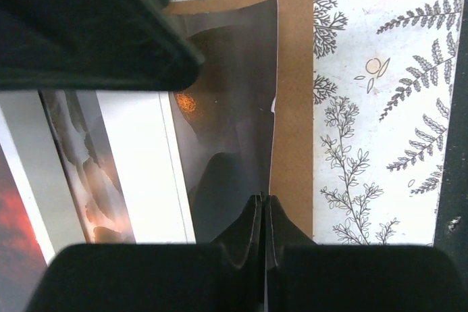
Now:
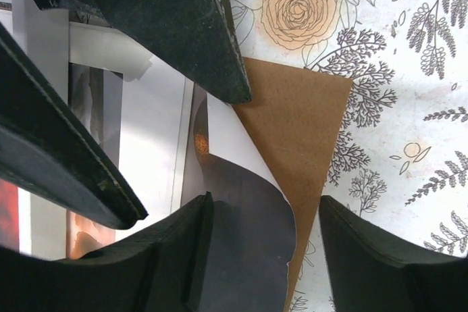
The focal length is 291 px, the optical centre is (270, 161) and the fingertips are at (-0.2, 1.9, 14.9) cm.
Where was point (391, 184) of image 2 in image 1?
[362, 104]
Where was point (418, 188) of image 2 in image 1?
[387, 101]
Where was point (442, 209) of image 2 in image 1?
[413, 115]
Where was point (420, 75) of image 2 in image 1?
out of view
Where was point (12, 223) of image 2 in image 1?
[29, 239]
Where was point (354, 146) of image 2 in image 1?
[319, 77]
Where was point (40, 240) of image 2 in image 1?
[62, 245]
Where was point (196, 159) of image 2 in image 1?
[183, 119]
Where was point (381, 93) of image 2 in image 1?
[331, 18]
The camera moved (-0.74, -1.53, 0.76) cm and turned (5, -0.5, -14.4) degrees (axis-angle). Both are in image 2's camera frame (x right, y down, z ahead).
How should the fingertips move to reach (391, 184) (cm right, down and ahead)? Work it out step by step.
Same point in image 1: (362, 104)
Lens distortion: small
With the camera's turn undone = (362, 104) rotated by (-5, 0.5, 14.4) degrees = (372, 154)
Disparity in y = 154 − 184 = -30 px
Pixels from centre = 154 − 161 = -7 px
Depth = (focal length × move down − pixels from centre × move ahead) ÷ disparity = (291 × (-1.53) − (-7) × 0.76) ÷ (-30) = (-445.23 − (-5.32)) ÷ (-30) = -439.91 ÷ (-30) = 14.7 cm
Right of the camera = (x − centre x) × depth ÷ focal length = (391 − 270) × 14.7 ÷ 291 = 6.1 cm
Down from the camera = (y − centre y) × depth ÷ focal length = (184 − 161) × 14.7 ÷ 291 = 1.2 cm
From the fingertips = (right, down, depth) − fingertips = (6.1, 1.2, 14.7) − (-0.2, 1.9, 14.9) = (6.3, -0.7, -0.2) cm
Between the fingers? no
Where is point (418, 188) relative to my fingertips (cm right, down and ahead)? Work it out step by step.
Same point in image 1: (387, 101)
Lens distortion: small
With the camera's turn undone = (387, 101) rotated by (-5, 0.5, 14.4) degrees = (397, 158)
Disparity in y = 158 − 188 = -30 px
Pixels from centre = 158 − 161 = -3 px
Depth = (focal length × move down − pixels from centre × move ahead) ÷ disparity = (291 × (-1.53) − (-3) × 0.76) ÷ (-30) = (-445.23 − (-2.28)) ÷ (-30) = -442.95 ÷ (-30) = 14.8 cm
Right of the camera = (x − centre x) × depth ÷ focal length = (418 − 270) × 14.8 ÷ 291 = 7.5 cm
Down from the camera = (y − centre y) × depth ÷ focal length = (188 − 161) × 14.8 ÷ 291 = 1.4 cm
From the fingertips = (right, down, depth) − fingertips = (7.5, 1.4, 14.8) − (-0.2, 1.9, 14.9) = (7.7, -0.5, -0.1) cm
Between the fingers? no
